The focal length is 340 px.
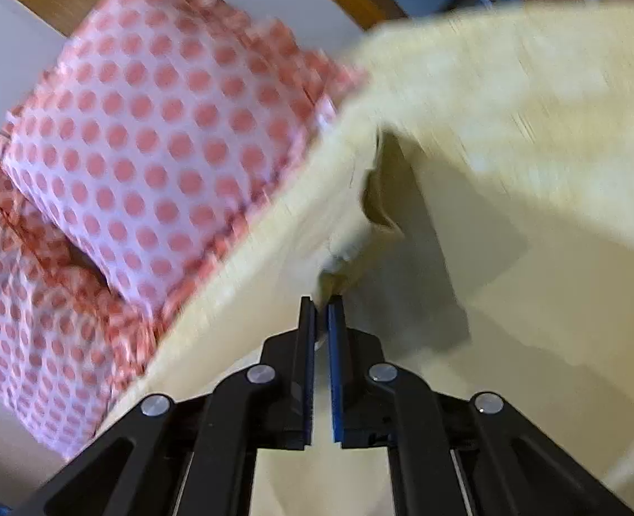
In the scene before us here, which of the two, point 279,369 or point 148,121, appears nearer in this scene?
point 279,369

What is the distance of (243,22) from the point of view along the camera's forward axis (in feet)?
1.265

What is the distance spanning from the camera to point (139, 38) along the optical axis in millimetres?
300

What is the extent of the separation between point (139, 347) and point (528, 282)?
46.6 cm

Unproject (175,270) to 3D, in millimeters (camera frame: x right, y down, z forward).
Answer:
(-173, 18, 397)

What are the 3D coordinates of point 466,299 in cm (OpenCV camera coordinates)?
(6.6, 1.9, 14.1)

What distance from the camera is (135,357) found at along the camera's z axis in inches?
16.48

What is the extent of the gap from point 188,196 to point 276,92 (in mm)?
152

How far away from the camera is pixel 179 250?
384 mm

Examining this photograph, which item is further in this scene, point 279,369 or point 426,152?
point 426,152

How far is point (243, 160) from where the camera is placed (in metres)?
0.354

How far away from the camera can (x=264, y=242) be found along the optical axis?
32.2cm

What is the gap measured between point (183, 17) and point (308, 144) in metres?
0.228

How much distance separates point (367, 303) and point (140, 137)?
0.307 metres

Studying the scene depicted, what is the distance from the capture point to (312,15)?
1.617 feet

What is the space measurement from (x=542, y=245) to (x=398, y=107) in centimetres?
18.8

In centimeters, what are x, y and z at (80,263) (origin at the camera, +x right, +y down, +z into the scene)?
(-40.0, 1.9, 48.0)

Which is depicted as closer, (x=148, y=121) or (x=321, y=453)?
(x=321, y=453)

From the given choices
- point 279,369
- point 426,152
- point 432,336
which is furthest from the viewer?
point 426,152

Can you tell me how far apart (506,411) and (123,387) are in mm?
521

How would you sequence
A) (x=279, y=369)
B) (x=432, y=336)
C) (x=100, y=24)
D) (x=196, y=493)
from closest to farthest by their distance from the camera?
1. (x=196, y=493)
2. (x=279, y=369)
3. (x=432, y=336)
4. (x=100, y=24)

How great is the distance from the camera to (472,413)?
2.64 inches

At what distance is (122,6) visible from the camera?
0.291m
